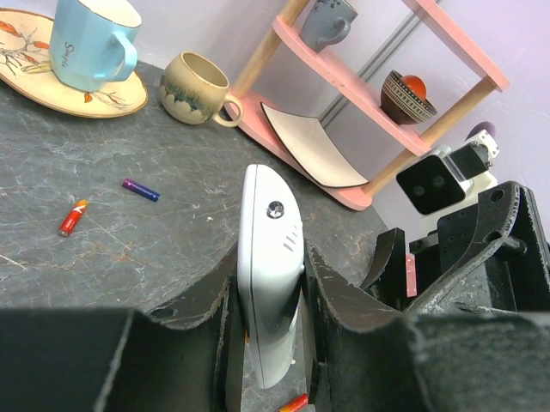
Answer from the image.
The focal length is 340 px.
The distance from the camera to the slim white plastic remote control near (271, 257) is 9.7 centimetres.
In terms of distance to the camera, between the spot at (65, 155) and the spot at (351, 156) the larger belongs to the spot at (351, 156).
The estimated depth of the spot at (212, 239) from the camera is 42.4 centimetres.
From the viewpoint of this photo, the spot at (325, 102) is 95.0 centimetres away.
